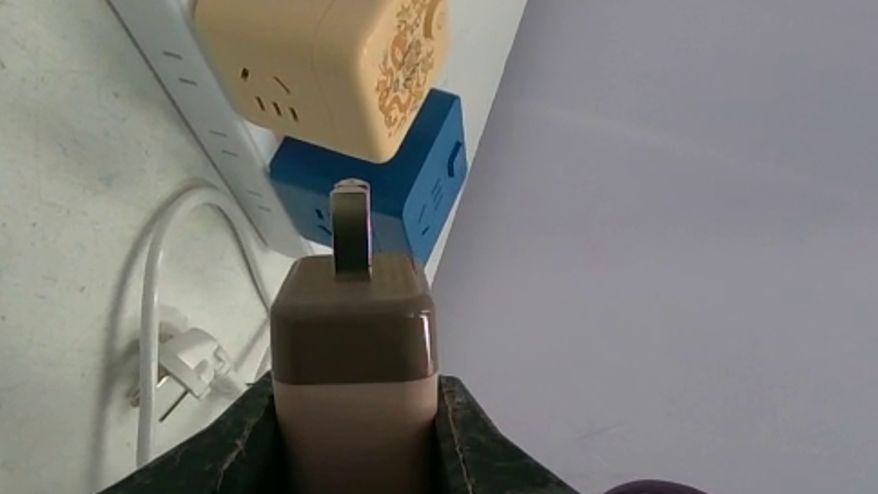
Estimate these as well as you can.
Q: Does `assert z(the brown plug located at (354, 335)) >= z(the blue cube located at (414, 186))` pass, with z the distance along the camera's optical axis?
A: no
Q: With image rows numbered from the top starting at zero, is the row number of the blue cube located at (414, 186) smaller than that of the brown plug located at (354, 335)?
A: yes
